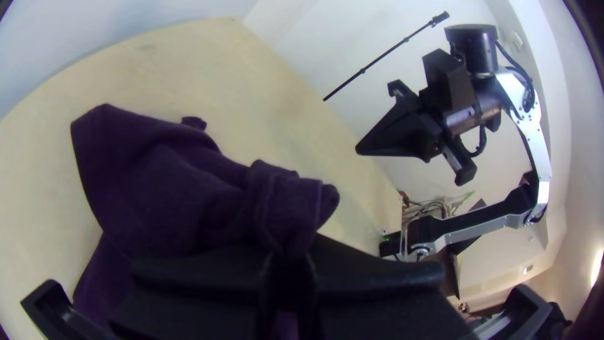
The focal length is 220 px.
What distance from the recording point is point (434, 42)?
1101 mm

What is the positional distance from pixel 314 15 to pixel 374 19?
0.443m

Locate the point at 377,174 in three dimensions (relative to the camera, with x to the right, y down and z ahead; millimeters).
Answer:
(255, 0, 577)

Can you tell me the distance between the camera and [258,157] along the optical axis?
0.323m

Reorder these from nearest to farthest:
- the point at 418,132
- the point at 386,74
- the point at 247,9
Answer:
1. the point at 418,132
2. the point at 247,9
3. the point at 386,74

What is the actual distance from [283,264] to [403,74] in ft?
5.862

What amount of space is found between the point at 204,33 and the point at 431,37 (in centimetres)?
160.0

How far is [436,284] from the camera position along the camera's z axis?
0.122 ft

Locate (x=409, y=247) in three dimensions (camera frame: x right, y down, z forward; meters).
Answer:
(0.254, 0.153, 0.381)

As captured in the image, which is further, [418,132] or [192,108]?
[192,108]

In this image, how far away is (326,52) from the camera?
150.9 centimetres

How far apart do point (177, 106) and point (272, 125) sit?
0.166 meters

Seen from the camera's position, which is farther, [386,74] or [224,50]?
[386,74]

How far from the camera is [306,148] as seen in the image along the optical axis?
409mm

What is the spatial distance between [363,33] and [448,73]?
1554mm

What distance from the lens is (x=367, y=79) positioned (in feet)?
5.034

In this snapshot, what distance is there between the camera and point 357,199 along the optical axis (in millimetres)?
455

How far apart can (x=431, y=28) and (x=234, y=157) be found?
1697mm

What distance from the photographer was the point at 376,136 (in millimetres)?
210

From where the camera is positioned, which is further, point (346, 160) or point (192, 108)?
point (346, 160)

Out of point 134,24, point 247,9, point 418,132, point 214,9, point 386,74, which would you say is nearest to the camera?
point 418,132

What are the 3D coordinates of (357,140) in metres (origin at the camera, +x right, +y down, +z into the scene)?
(0.197, -0.093, 0.577)

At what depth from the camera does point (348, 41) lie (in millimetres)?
1379
